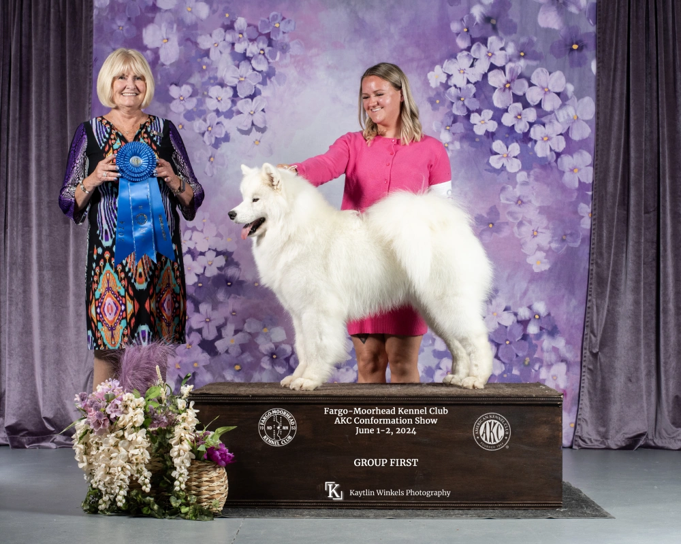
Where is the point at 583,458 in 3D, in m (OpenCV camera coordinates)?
(1.54, 1.18, 4.36)

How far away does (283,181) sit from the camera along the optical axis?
307 centimetres

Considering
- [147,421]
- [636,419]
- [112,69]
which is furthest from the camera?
[636,419]

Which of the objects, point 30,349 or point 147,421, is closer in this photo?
point 147,421

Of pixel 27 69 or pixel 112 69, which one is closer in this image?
pixel 112 69

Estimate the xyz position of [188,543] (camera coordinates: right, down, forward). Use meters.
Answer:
(-0.55, 0.99, 2.50)

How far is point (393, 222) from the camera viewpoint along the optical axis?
3.05 m

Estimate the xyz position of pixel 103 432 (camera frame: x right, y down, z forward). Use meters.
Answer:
(-0.98, 0.66, 2.84)

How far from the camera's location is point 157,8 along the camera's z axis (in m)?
4.82

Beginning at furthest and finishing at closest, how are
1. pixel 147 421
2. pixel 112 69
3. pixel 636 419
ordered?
pixel 636 419 > pixel 112 69 > pixel 147 421

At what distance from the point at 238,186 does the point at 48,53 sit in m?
1.62

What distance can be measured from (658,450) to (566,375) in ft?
2.53

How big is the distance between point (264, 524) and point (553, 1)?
3949 mm

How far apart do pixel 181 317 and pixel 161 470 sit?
87cm

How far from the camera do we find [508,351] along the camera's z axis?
480cm

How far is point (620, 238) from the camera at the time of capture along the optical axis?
4730 mm

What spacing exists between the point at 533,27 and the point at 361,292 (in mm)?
2721

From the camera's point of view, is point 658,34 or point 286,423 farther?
point 658,34

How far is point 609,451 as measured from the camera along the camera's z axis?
4.62m

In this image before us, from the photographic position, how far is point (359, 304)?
3.18 metres

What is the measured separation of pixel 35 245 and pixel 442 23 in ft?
10.5

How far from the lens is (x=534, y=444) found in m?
2.94

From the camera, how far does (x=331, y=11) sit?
15.7 ft
